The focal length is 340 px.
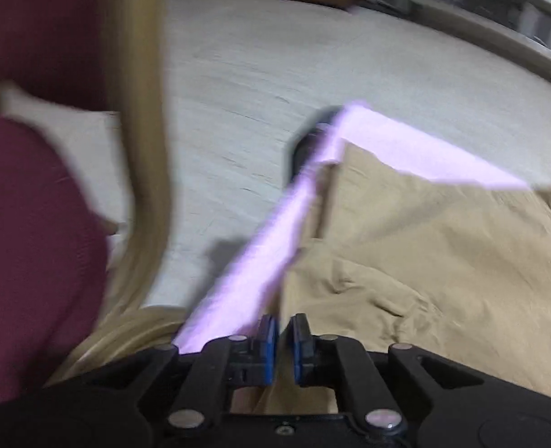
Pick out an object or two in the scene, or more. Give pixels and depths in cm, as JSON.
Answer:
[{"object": "maroon seat", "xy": [8, 220], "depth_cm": 15.5}, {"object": "floor", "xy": [280, 66], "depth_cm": 113.3}]

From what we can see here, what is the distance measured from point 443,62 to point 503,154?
61.1 centimetres

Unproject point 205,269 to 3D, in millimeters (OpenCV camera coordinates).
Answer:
(-136, 87, 641)

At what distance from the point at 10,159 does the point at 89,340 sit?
0.141 m

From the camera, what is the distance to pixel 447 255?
0.594ft

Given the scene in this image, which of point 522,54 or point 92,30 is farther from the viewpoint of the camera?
point 522,54

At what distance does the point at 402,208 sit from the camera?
0.674ft

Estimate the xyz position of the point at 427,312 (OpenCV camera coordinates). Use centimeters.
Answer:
(6.9, 4.0, 13.9)

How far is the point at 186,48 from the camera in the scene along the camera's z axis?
4.225 ft

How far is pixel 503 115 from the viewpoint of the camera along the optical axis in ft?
3.254

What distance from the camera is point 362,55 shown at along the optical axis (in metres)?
1.199

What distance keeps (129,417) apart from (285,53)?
4.448ft

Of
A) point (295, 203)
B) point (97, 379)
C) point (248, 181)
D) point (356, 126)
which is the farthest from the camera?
point (248, 181)

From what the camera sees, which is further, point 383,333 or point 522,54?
point 522,54

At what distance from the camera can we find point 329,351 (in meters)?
0.090

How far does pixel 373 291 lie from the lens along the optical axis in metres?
0.143

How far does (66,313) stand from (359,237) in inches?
6.68

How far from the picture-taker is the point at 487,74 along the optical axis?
1.191 m
